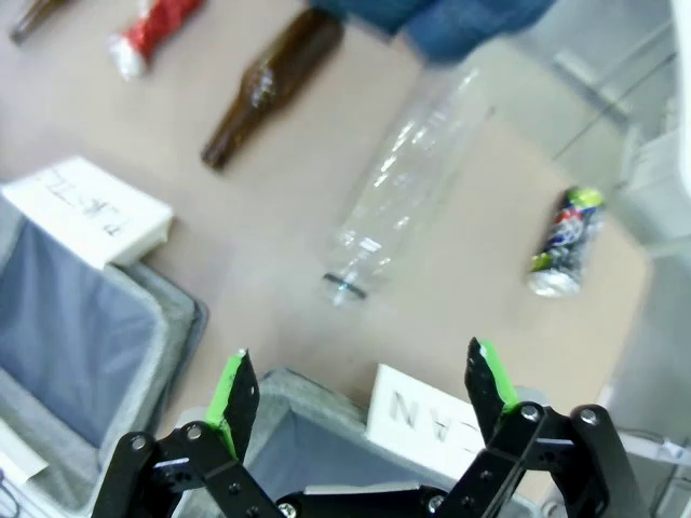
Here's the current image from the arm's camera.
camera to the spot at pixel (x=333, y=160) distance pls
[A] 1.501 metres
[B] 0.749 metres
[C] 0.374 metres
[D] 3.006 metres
[C] 0.374 metres
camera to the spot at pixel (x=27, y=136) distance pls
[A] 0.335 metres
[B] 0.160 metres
[A] 0.335 metres
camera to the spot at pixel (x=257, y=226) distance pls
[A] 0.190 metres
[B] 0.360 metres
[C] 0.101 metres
[B] 0.360 metres
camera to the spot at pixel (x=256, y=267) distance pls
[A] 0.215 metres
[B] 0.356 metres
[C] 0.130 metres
[B] 0.356 metres
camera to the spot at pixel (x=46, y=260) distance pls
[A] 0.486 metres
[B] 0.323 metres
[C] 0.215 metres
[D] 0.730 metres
[B] 0.323 metres
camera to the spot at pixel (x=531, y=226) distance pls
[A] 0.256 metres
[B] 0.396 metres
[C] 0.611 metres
[B] 0.396 metres
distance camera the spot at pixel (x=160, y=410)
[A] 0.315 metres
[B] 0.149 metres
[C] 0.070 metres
[A] 0.315 metres
